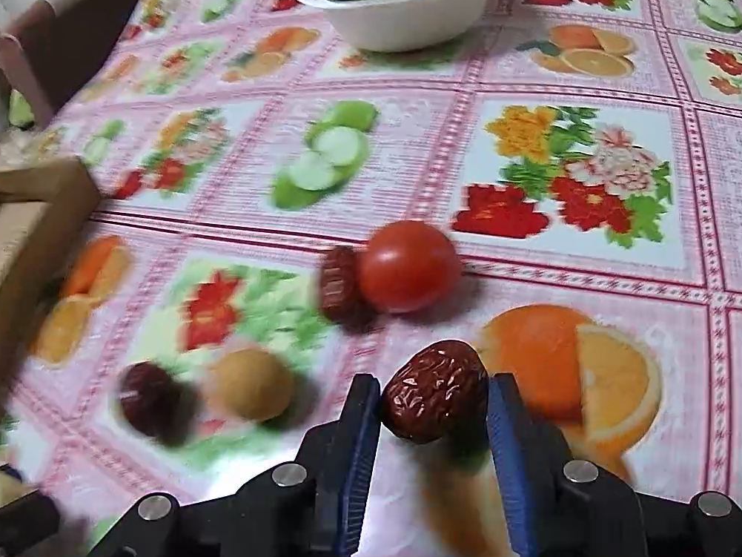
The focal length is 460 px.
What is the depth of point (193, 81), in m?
0.333
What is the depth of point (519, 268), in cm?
16.9
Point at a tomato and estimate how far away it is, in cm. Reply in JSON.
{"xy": [408, 266], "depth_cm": 14.8}
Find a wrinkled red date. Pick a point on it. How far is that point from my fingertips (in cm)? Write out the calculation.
Where the fingertips would meet: at (434, 395), depth ≈ 12.9 cm
Wrinkled red date: at (434, 399), depth ≈ 11.1 cm
Ahead = object depth − fingertip depth = 11.1 − 12.9 = -1.8 cm
Right of the fingertips ≈ 0.0 cm
Down from the fingertips ≈ -0.4 cm
Distance = √(ahead² + right² + down²) = √((-1.8)² + 0.0² + (-0.4)²) = 1.8 cm
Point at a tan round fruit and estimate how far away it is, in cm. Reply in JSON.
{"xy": [247, 385], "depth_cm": 13.2}
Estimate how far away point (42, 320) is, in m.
0.194
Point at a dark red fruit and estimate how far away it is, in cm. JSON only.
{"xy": [149, 397], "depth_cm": 13.6}
